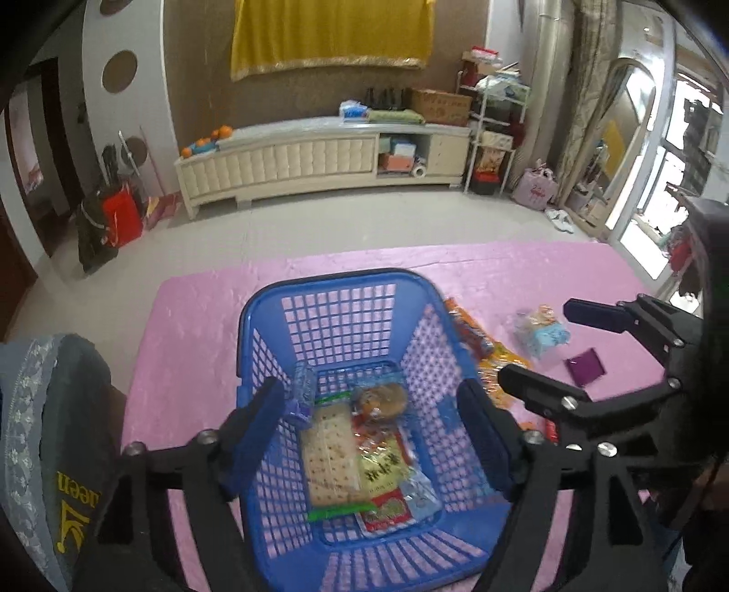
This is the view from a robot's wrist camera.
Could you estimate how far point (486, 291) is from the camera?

42.7 centimetres

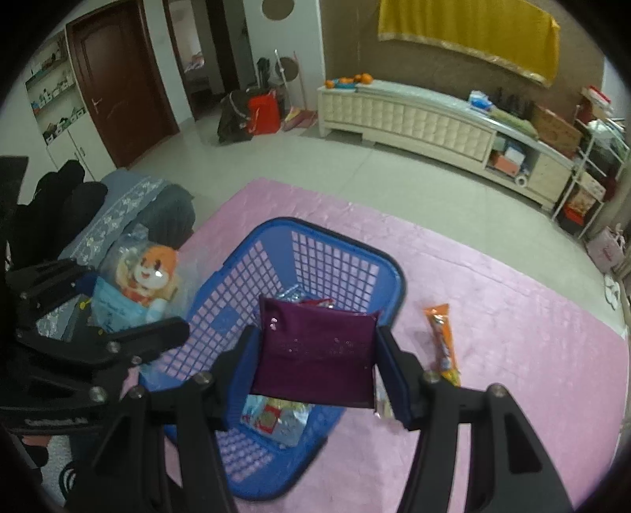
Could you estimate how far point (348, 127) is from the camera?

136.4 centimetres

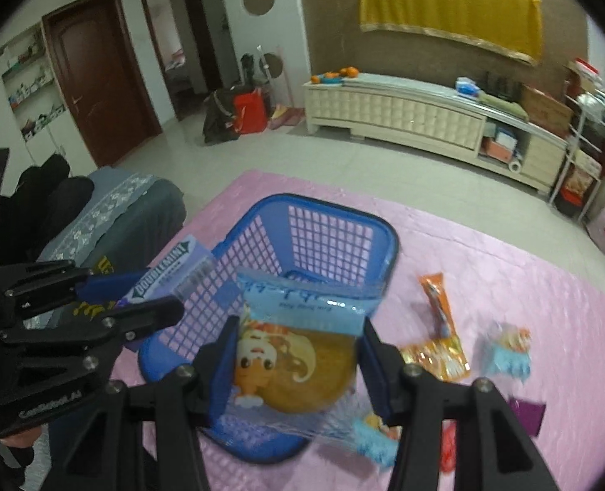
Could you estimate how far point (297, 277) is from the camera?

37.1 centimetres

